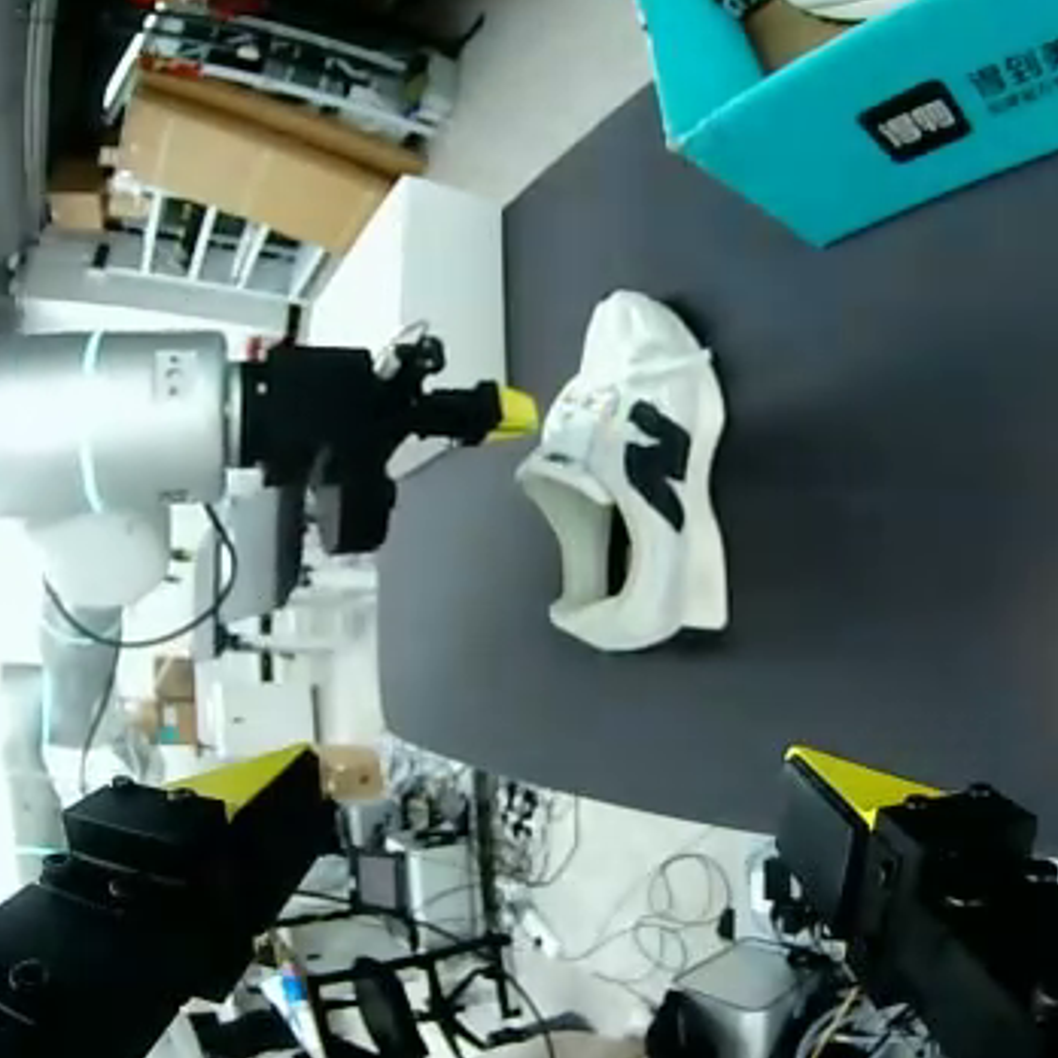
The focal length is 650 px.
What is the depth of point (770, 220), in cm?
44.0
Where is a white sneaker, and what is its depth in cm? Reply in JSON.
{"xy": [633, 424], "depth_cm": 45.4}
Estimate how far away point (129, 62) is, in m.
2.98
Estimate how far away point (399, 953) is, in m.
2.18
